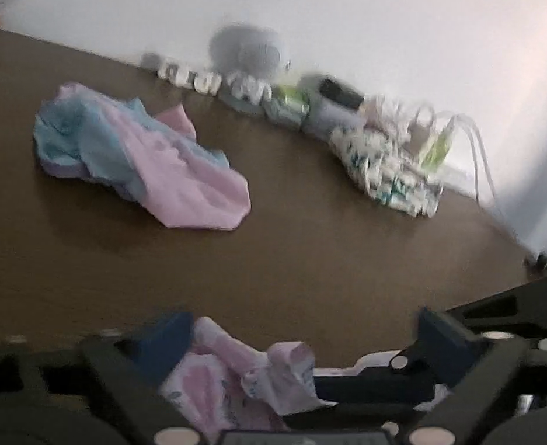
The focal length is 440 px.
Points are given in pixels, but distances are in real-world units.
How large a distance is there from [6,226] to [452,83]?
2.667ft

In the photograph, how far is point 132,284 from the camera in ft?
0.888

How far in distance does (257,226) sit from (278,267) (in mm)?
55

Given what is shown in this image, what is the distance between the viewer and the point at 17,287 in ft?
0.728

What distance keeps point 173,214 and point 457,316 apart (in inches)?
8.86

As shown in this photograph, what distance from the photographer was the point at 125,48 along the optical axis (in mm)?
634

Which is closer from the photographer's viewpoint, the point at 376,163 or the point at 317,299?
the point at 317,299

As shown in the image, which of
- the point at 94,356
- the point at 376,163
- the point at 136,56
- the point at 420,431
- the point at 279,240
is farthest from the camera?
the point at 136,56

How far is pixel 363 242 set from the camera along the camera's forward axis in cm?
46.4

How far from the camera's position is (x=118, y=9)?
0.595m

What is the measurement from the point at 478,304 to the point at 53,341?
21.5cm

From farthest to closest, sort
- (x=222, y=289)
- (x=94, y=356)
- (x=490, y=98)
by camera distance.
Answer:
1. (x=490, y=98)
2. (x=222, y=289)
3. (x=94, y=356)

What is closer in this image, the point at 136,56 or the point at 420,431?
the point at 420,431

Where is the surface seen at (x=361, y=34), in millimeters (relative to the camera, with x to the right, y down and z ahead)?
(151, -330, 703)

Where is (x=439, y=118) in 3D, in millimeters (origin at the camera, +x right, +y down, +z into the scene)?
(336, -212, 823)

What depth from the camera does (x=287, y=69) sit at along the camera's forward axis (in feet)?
2.343

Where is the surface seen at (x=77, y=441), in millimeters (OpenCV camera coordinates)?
(-31, 34, 58)

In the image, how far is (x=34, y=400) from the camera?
6.6 cm

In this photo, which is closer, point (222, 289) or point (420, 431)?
point (420, 431)

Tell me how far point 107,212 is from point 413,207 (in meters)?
0.432

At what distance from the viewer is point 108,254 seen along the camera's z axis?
0.923 ft

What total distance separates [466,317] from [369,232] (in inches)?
12.51

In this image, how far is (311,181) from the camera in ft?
1.789
